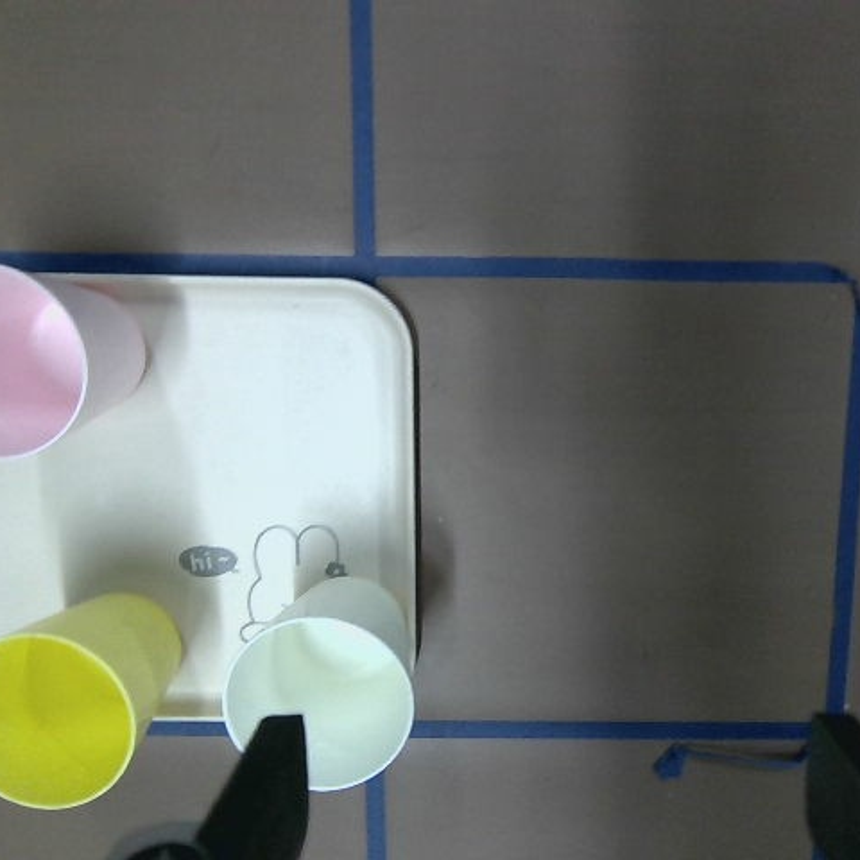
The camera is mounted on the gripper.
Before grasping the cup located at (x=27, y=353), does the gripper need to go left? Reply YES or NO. YES.
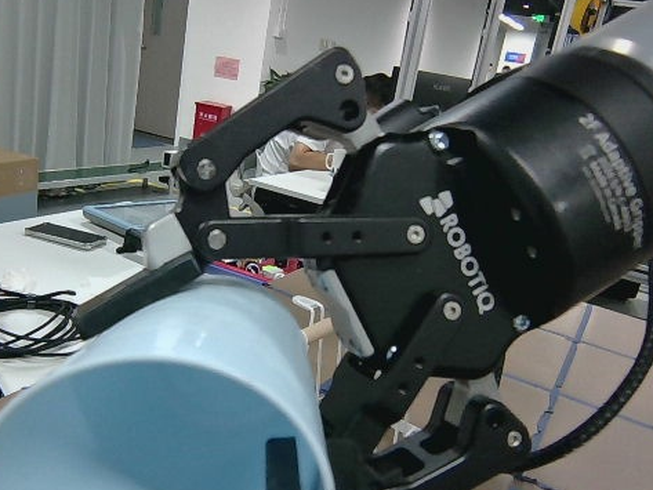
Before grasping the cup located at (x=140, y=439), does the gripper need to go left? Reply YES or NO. YES.
